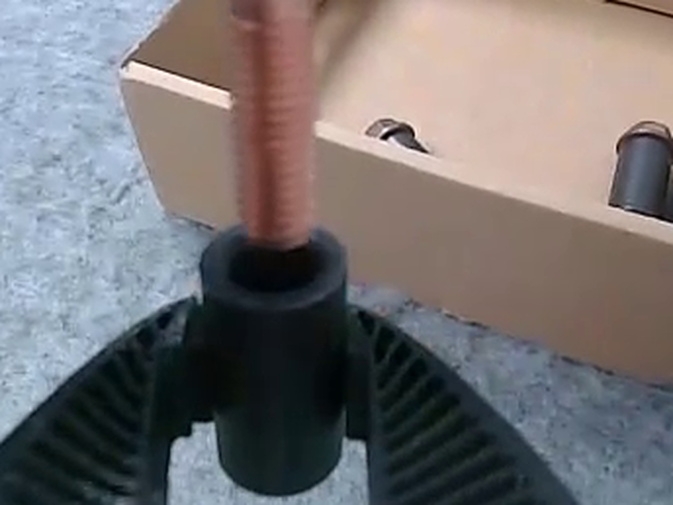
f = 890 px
**Question:** Tell me the distance from the viewpoint to the black cylindrical sleeve seen at (278, 335). In millimetres, please.
**Answer:** 112 millimetres.

**Question:** How far from the camera would you say point (472, 406) is in millimetres?
**Answer:** 110 millimetres.

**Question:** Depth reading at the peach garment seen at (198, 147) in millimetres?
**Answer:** Can't see any peach garment.

